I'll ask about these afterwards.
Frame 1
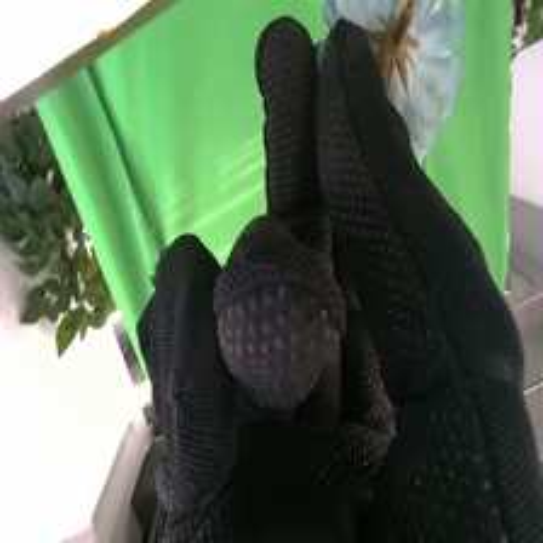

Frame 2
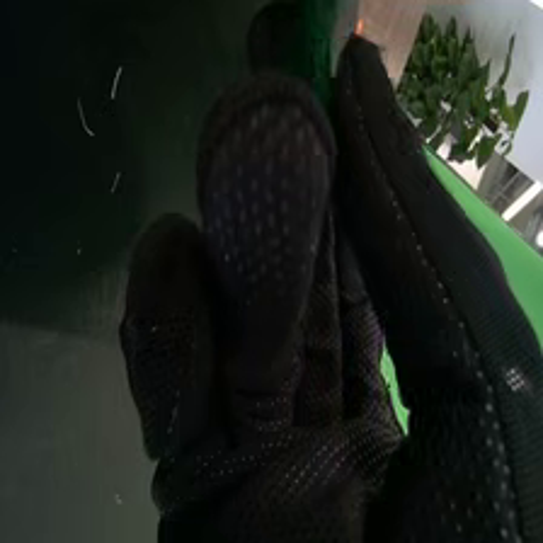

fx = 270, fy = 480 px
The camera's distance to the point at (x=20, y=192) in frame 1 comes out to 7.6 ft.
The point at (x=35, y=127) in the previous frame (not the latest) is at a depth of 7.8 ft.
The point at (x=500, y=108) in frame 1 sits 3.6 ft from the camera.
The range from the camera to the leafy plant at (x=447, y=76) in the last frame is 8.1 ft.
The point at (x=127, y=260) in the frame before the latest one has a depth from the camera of 4.2 ft.
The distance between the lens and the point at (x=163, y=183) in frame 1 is 4.0 ft.
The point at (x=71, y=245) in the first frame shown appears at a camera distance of 8.6 ft.
